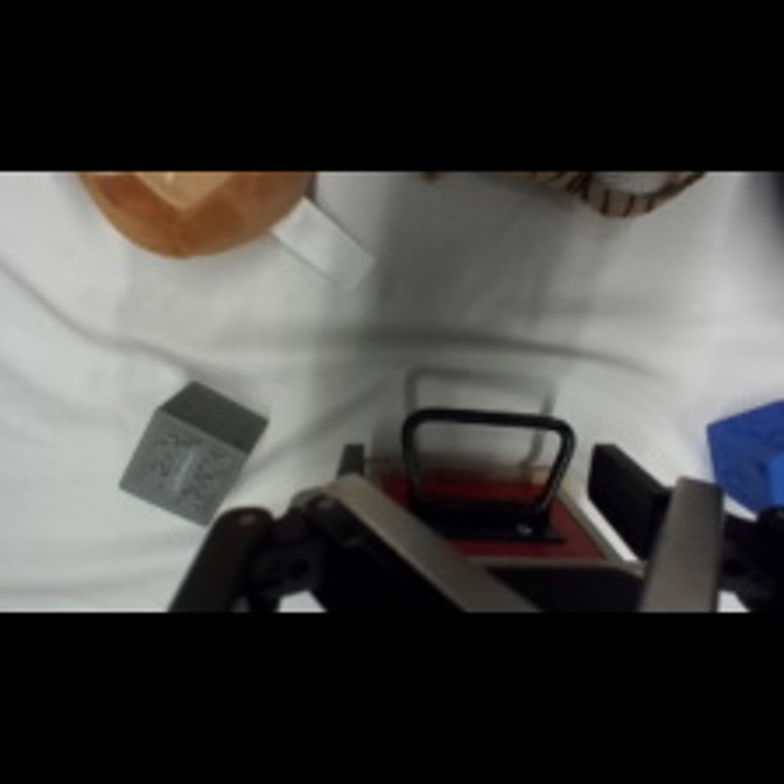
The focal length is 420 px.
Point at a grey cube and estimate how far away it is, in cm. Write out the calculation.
Pixel: (197, 446)
Opposite edges: (165, 510), (221, 397)
Span in the image = sqrt((221 - 165)^2 + (510 - 397)^2) = 126 px
True span: about 7.5 cm
Depth = focal length * true span / span in the image = 420 * 7.5 / 126 = 25.0 cm
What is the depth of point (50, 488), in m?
0.30
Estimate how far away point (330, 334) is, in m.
0.28
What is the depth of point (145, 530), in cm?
31.1
